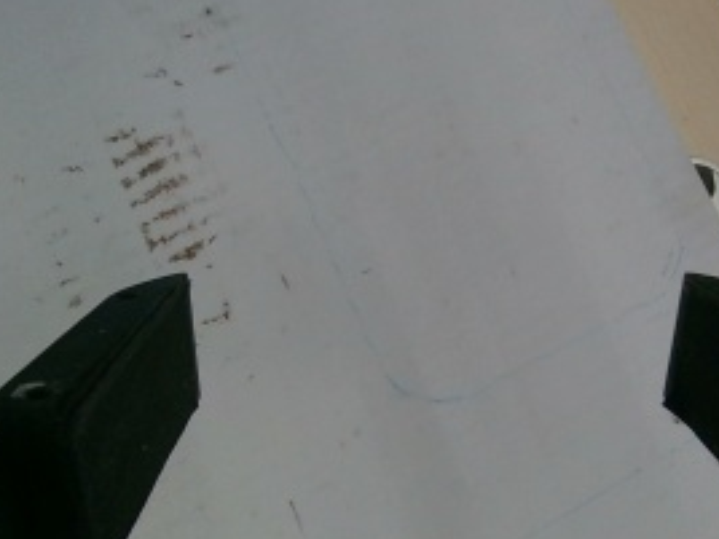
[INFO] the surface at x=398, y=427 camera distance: 10.9in
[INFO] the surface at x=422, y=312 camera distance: 11.3in
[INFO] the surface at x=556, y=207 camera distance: 11.9in
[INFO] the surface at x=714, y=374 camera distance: 3.4in
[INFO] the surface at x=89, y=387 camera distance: 2.7in
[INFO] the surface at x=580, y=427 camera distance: 11.3in
